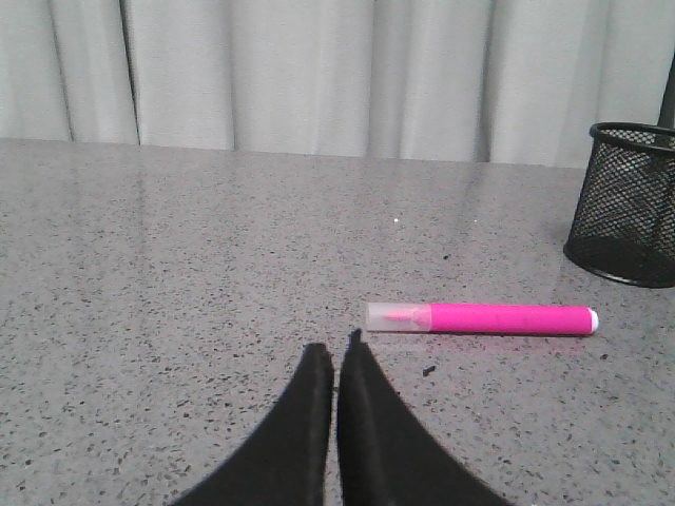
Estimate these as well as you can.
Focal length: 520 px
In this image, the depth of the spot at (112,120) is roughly 58.4 centimeters.
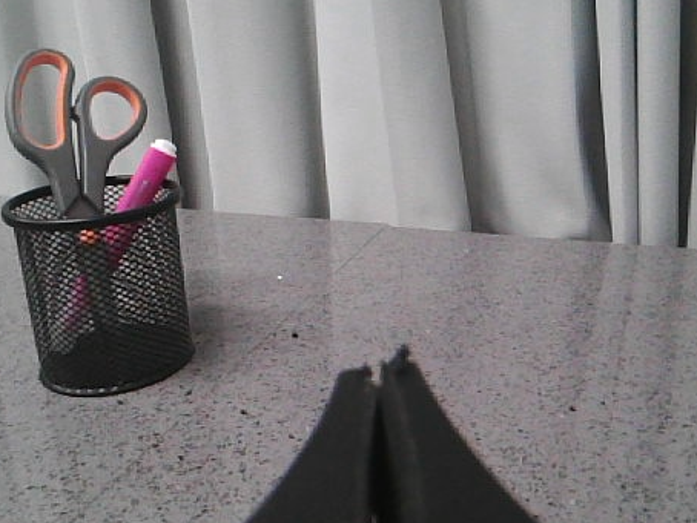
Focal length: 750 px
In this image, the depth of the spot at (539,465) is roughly 32.8 centimeters.
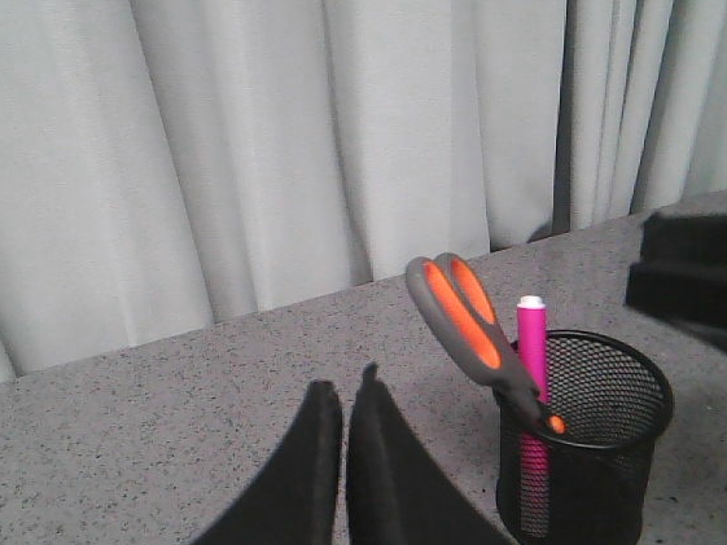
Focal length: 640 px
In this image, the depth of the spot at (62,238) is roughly 48.6 centimeters.
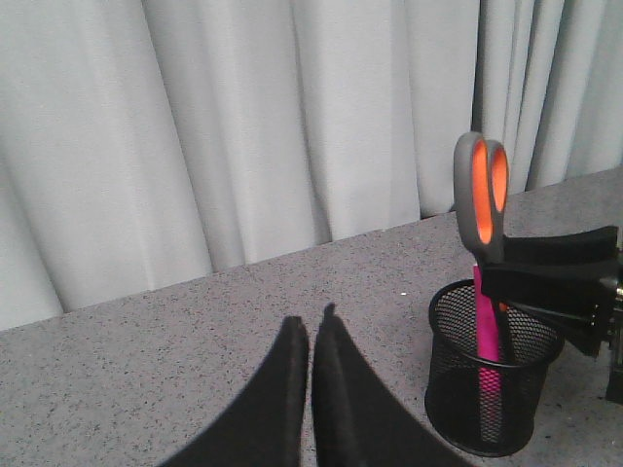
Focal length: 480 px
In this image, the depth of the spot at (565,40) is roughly 64.0 centimeters.
